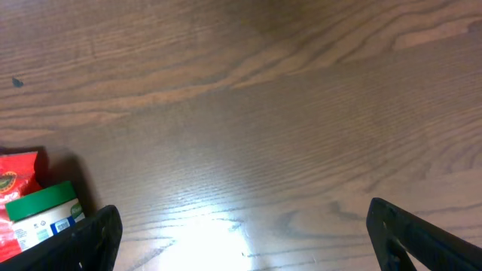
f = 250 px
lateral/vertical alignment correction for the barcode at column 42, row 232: Left 22.3 cm, down 14.3 cm.
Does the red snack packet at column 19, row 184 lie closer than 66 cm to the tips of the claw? Yes.
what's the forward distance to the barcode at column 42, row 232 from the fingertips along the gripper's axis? 13.0 cm.
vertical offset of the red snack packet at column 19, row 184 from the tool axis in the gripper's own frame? Down 11.4 cm.
